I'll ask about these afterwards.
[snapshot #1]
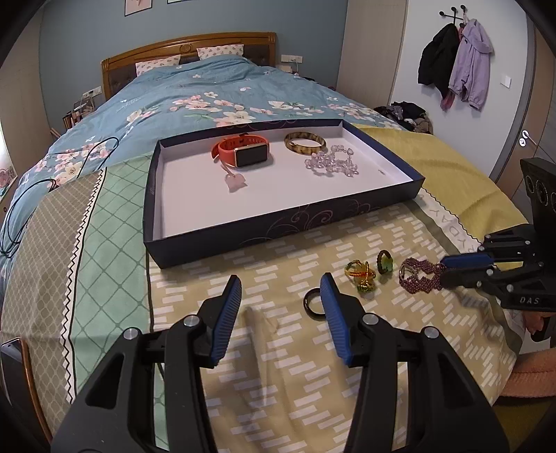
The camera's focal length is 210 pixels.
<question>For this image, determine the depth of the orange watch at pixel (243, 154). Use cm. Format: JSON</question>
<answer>{"result_cm": 23.5}</answer>
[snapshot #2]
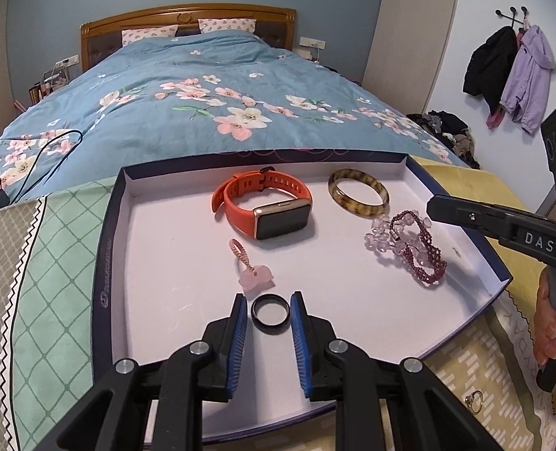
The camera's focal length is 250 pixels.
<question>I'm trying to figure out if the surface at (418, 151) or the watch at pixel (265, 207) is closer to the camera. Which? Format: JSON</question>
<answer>{"result": "watch at pixel (265, 207)"}</answer>
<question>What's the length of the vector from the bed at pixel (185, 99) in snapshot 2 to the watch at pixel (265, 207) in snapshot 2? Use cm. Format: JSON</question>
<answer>{"result_cm": 44.5}</answer>
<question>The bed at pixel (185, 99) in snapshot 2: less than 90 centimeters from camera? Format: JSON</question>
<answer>{"result": true}</answer>
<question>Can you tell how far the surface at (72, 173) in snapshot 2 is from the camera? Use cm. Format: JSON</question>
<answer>{"result_cm": 28.7}</answer>
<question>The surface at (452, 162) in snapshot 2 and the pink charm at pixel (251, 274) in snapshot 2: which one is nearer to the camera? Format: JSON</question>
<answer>{"result": "pink charm at pixel (251, 274) in snapshot 2"}</answer>
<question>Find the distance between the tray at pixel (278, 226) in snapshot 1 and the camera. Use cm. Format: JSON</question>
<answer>{"result_cm": 16.6}</answer>
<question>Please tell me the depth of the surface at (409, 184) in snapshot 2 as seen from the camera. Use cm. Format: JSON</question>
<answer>{"result_cm": 26.3}</answer>
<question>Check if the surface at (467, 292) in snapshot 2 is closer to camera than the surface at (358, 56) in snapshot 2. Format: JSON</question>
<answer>{"result": true}</answer>
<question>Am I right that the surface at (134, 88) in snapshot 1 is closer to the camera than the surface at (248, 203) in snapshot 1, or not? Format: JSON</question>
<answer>{"result": false}</answer>
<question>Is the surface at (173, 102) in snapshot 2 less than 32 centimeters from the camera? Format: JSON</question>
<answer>{"result": false}</answer>
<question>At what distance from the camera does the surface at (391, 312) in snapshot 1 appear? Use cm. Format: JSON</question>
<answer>{"result_cm": 13.5}</answer>
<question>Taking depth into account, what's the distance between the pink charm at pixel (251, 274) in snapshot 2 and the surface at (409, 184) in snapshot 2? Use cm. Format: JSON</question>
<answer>{"result_cm": 22.2}</answer>
